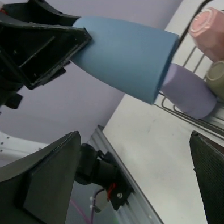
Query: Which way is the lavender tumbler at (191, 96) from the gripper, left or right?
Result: right
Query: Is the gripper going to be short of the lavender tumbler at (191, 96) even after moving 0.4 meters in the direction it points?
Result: No.
